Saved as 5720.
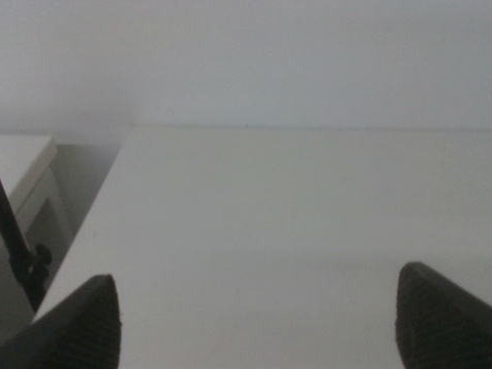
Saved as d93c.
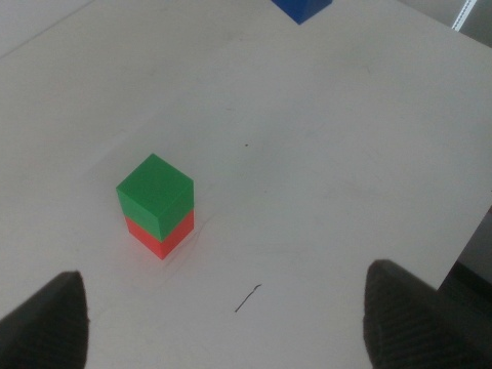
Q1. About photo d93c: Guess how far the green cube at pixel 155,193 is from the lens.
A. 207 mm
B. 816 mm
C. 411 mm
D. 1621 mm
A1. C

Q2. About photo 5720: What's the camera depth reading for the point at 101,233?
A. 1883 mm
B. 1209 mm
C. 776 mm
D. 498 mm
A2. D

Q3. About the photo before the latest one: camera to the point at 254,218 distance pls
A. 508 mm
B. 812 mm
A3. A

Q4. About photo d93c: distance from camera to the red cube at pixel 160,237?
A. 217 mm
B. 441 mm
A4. B

